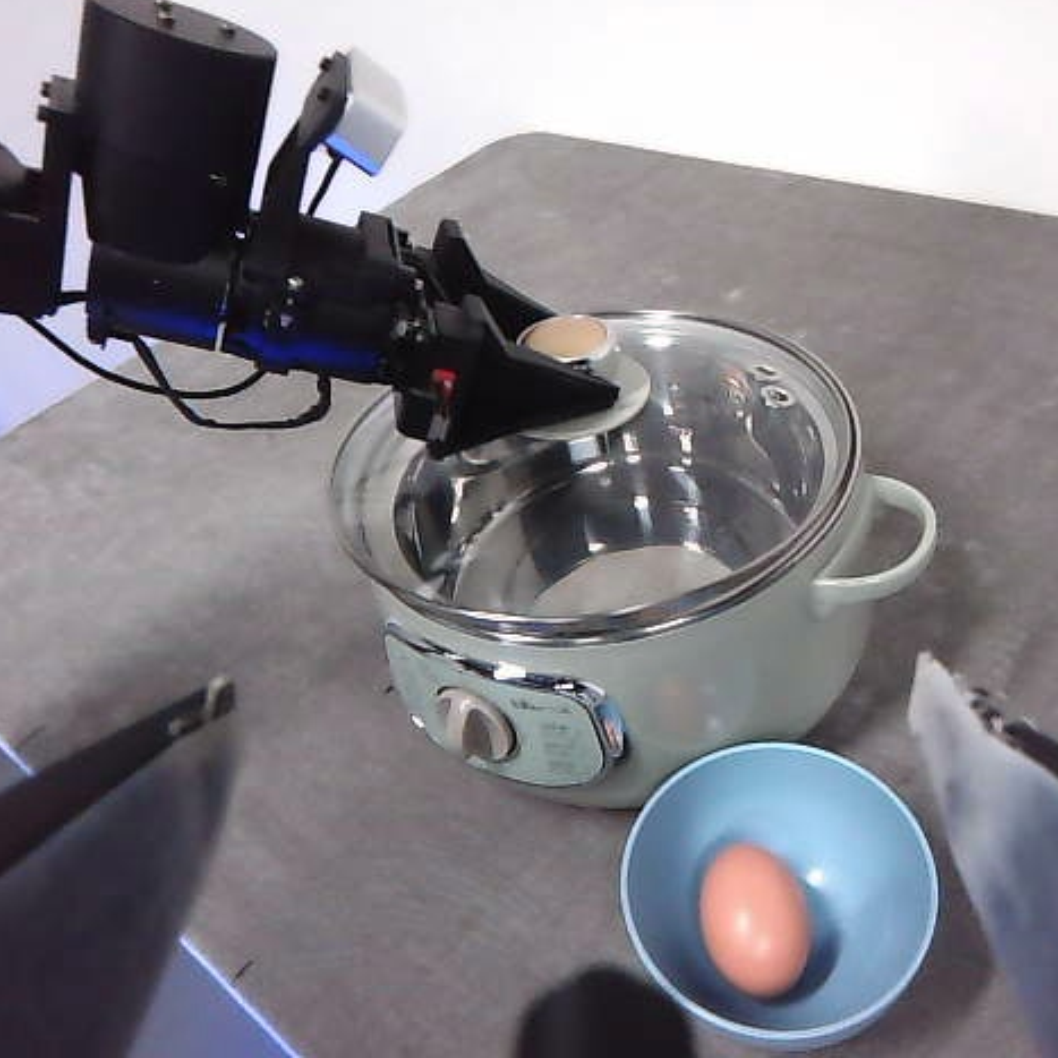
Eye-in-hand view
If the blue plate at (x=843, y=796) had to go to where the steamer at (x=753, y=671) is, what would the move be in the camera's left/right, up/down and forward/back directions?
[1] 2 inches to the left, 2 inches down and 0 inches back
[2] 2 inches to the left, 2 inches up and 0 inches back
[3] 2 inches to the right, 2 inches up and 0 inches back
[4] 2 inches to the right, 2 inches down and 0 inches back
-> [2]
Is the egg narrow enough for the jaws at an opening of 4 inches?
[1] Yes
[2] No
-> [1]
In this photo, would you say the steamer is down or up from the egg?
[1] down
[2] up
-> [2]
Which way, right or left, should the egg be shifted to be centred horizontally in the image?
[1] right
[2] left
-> [2]
